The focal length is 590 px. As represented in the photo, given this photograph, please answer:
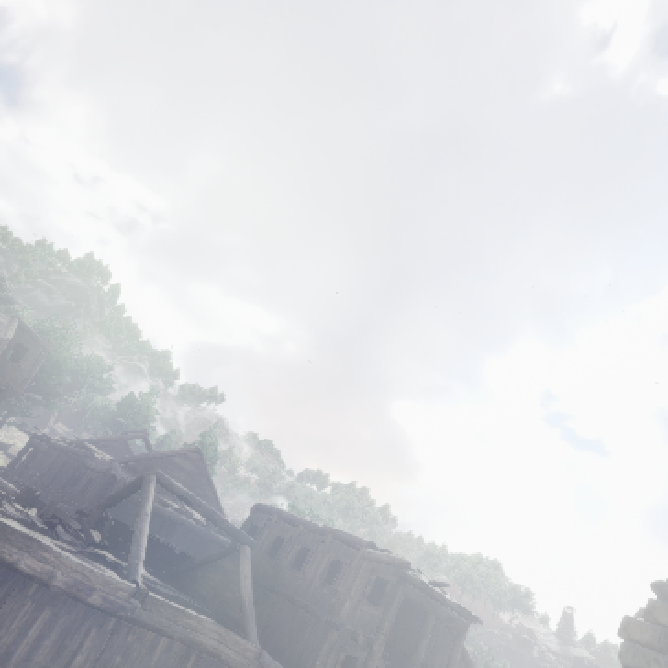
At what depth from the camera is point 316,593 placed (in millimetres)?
23123

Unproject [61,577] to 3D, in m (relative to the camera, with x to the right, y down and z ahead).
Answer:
(-7.10, 6.41, 16.30)

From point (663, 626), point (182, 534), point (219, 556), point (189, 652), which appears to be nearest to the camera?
point (663, 626)

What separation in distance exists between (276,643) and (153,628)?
711 cm

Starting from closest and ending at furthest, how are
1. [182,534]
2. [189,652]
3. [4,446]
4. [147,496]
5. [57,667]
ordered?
[57,667] < [189,652] < [147,496] < [182,534] < [4,446]

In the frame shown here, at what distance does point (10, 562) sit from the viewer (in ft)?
51.3

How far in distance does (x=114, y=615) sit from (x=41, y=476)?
28.3 metres

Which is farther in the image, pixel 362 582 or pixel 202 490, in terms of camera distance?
pixel 202 490

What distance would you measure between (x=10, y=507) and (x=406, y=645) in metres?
17.1

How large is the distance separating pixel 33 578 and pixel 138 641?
11.5ft

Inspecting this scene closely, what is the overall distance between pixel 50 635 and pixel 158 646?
117 inches

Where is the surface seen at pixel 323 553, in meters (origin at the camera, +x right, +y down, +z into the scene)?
(-0.29, 8.88, 24.20)

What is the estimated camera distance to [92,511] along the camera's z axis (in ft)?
73.6

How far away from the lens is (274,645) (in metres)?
23.0

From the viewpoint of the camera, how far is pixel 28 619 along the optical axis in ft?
52.1

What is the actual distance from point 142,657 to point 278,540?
10288mm

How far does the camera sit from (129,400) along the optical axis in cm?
6286

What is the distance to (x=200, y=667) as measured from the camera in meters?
18.2

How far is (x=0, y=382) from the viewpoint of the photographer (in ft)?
106

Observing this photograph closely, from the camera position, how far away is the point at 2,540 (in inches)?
616

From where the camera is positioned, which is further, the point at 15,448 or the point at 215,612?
the point at 15,448

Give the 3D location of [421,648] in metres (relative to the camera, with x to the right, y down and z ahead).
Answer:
(3.58, 12.53, 23.59)

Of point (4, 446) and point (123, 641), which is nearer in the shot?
point (123, 641)
